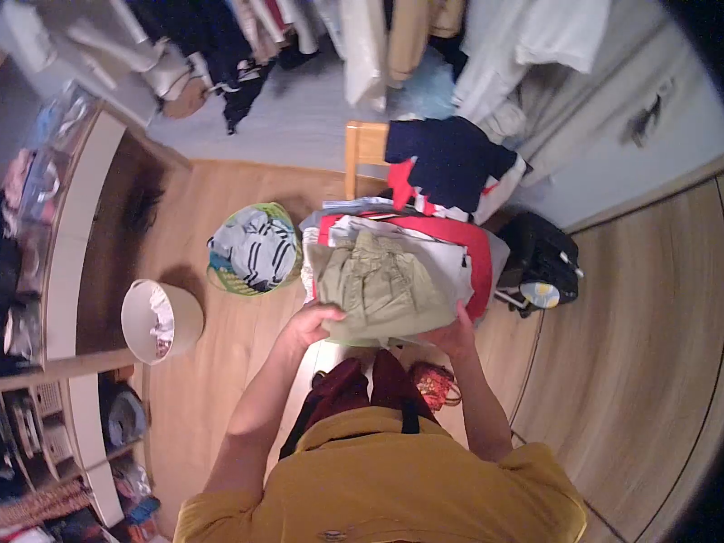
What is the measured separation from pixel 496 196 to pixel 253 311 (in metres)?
1.156

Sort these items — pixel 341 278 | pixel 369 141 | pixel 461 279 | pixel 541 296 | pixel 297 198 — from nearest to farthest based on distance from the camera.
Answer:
pixel 341 278
pixel 369 141
pixel 461 279
pixel 541 296
pixel 297 198

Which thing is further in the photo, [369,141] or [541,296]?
[541,296]

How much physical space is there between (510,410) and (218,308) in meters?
1.621

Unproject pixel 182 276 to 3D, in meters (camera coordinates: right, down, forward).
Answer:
(-0.990, 0.025, 1.307)

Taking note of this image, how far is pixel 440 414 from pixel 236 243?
1238 millimetres

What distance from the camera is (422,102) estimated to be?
797mm

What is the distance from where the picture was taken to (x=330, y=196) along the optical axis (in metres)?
1.330

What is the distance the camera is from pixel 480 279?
684mm

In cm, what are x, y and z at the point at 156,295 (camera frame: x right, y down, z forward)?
(-102.3, 11.9, 110.7)

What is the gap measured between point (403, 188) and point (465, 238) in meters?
0.208

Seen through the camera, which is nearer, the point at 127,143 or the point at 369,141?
the point at 369,141

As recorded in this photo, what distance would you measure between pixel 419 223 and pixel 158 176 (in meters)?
1.419

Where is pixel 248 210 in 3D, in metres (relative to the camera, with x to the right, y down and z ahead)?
(-0.471, -0.259, 1.077)

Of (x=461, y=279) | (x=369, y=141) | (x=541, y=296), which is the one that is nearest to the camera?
(x=369, y=141)

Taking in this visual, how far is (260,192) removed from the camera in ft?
4.352

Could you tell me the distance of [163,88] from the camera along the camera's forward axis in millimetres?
757

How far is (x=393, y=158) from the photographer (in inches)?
22.22

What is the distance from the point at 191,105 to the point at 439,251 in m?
1.129

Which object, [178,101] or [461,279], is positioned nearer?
[461,279]

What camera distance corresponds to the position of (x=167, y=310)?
1.140 meters

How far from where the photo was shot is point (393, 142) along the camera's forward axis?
54.8 centimetres

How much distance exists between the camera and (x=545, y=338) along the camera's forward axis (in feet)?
3.611
